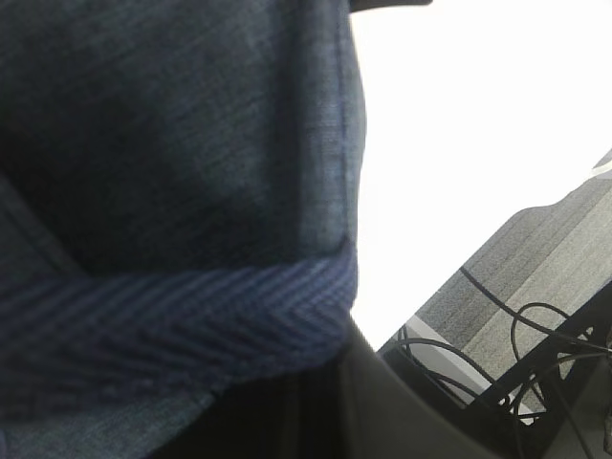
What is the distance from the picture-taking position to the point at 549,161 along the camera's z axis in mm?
391

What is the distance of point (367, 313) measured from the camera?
315 mm

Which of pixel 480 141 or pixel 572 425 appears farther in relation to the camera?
pixel 572 425

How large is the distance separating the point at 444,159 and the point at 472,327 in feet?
3.984

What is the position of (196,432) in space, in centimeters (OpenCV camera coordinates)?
(-1.5, 3.1, 6.6)

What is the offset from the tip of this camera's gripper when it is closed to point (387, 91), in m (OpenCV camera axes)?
(0.052, -0.118, 0.197)

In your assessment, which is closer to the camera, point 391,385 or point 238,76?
point 391,385

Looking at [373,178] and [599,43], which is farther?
[599,43]

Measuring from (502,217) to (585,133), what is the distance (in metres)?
0.120

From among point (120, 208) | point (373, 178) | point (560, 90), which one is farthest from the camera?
point (560, 90)

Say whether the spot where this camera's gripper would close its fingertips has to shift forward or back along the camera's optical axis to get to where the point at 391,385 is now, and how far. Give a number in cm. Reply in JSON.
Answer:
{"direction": "back", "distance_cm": 3.8}

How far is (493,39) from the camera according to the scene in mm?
359

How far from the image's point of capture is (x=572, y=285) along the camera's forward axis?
5.278 ft

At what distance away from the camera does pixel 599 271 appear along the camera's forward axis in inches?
65.33

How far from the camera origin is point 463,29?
0.345m

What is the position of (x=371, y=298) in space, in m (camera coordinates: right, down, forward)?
(0.044, 0.057, 0.316)

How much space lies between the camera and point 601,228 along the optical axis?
1.658 metres

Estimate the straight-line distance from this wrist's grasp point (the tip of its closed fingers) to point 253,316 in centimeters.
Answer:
3.3

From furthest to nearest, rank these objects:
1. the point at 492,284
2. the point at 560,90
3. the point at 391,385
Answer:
1. the point at 492,284
2. the point at 560,90
3. the point at 391,385

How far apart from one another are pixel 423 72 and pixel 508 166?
10.6 centimetres

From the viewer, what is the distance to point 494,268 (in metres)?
1.452

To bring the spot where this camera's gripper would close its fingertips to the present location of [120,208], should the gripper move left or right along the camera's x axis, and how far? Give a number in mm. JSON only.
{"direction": "left", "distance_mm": 57}

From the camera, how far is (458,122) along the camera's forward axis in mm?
346

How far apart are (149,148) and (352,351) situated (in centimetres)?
8.6

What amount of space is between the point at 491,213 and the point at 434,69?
118 millimetres

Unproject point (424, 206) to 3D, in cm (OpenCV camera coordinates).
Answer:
(8.4, -0.6, 33.4)

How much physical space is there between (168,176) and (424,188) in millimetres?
230
